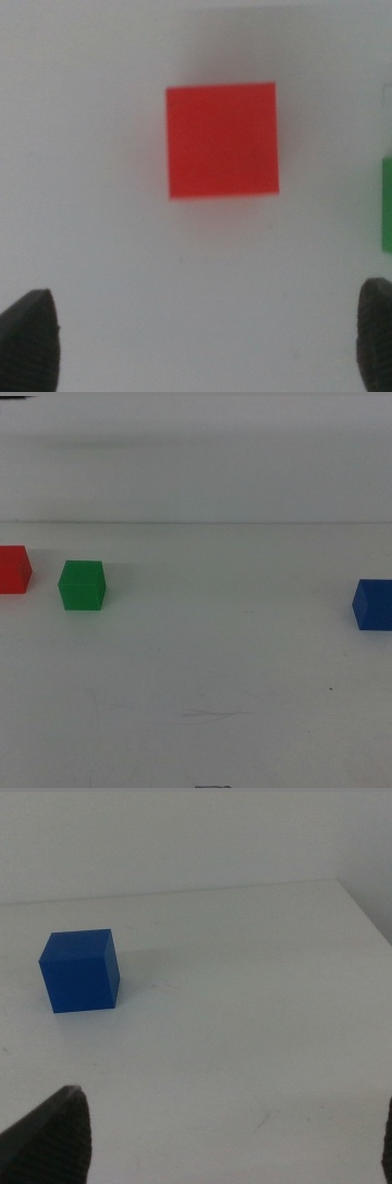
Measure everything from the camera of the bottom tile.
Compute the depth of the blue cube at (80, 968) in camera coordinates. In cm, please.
39.0 cm, roughly.

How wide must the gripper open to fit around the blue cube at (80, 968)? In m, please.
I'd say 0.062 m.

